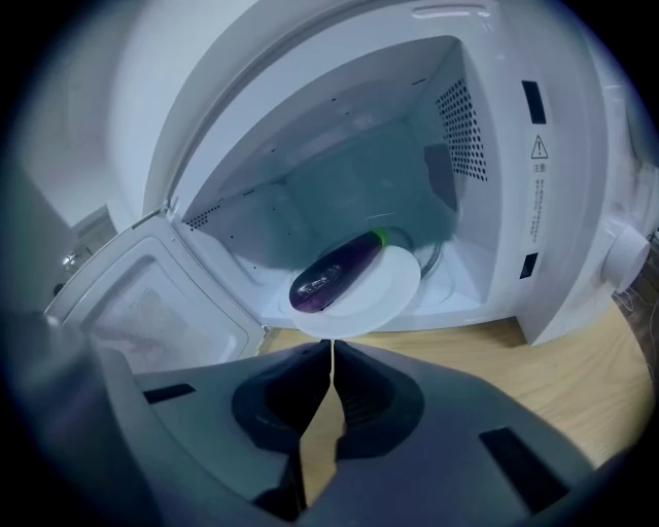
am i right that the spot at column 325, row 179 is further from camera than the spot at column 206, row 273
Answer yes or no.
Answer: Yes
How far away does the spot at column 293, row 249 sit from the point where this was shot? Roughly is fine.
Answer: ~34 cm
Check if the spot at column 307, row 164 is closer to camera than the spot at column 272, row 317. Answer yes or no.
Answer: No
So how far away from us is the spot at column 205, row 189 in this picture? Roughly is fine.
Answer: ~12 cm
What depth would a depth sensor at the camera report for the spot at column 367, row 168? Roughly is fine.
Answer: ~26 cm
Distance of the spot at column 205, row 189 relative to the spot at column 307, row 164? Roughly is fine.
Answer: ~23 cm
